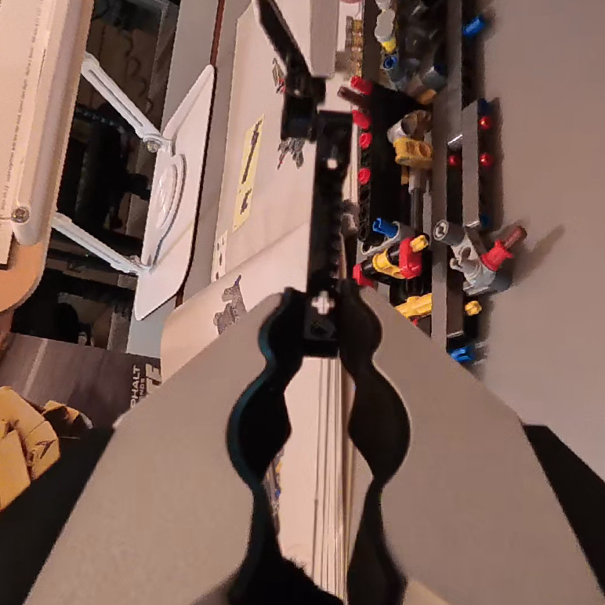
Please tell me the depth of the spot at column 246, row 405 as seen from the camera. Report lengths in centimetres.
Approx. 9.9 centimetres
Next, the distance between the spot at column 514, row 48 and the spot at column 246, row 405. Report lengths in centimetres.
Approx. 20.5 centimetres
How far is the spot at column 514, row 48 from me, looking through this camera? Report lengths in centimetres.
Approx. 24.7 centimetres
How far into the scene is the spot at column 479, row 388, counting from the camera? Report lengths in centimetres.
Approx. 10.2 centimetres
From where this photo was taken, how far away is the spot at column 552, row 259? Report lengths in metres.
Approx. 0.204 metres
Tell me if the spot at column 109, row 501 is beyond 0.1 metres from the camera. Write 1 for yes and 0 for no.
0
